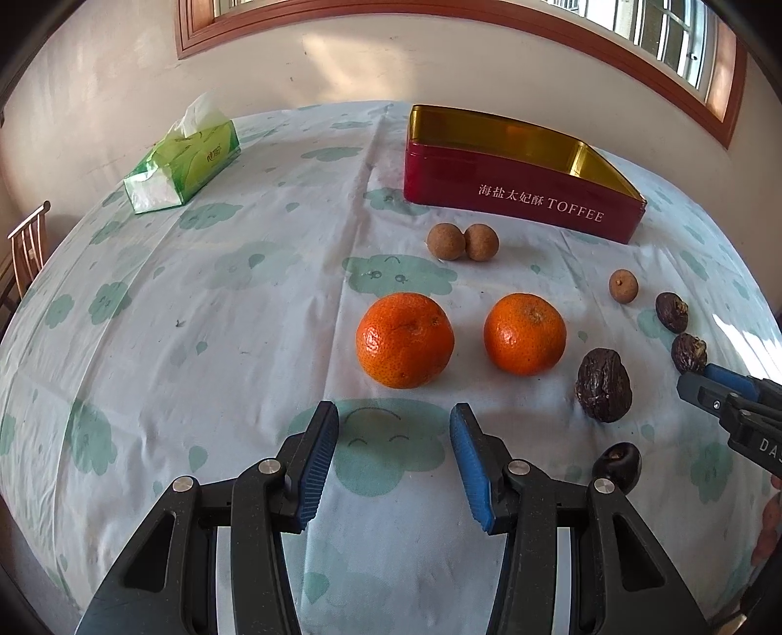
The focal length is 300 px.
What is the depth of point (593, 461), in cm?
11.3
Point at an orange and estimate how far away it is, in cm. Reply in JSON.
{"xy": [405, 333], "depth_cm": 11.6}
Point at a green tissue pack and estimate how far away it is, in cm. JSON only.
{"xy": [202, 144], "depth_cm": 23.6}
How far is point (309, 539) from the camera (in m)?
0.095
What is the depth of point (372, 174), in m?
0.259
